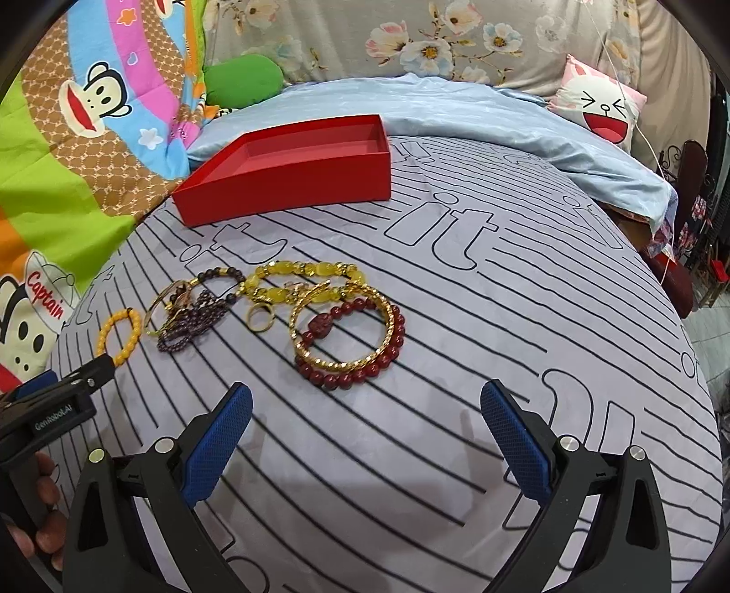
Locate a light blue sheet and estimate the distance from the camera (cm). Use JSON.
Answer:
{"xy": [479, 110], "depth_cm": 52.0}

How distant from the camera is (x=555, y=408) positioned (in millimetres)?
124

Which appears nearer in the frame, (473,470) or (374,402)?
(473,470)

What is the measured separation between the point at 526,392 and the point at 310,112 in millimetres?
637

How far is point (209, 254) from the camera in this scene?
23.6cm

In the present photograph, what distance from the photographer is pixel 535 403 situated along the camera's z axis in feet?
0.42

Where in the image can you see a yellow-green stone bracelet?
(292, 268)

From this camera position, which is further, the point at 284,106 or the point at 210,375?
the point at 284,106

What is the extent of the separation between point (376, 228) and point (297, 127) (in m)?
0.31

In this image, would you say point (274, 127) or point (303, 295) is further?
point (274, 127)

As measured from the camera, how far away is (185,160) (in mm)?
422

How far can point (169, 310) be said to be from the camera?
0.619 feet

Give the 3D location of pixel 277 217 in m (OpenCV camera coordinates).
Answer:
(-0.089, -0.090, 0.264)

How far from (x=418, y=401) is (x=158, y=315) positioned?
0.698ft

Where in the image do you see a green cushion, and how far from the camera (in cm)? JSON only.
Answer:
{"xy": [242, 78], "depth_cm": 73.4}

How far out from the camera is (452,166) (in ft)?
1.08

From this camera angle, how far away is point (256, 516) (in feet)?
0.32

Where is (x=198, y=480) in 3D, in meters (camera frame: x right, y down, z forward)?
(-0.049, 0.051, 0.060)

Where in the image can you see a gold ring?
(261,319)

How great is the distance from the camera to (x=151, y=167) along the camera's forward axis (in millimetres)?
378

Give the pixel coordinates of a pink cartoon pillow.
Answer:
(598, 105)

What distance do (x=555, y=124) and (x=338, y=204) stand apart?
0.74 metres

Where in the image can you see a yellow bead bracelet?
(104, 333)
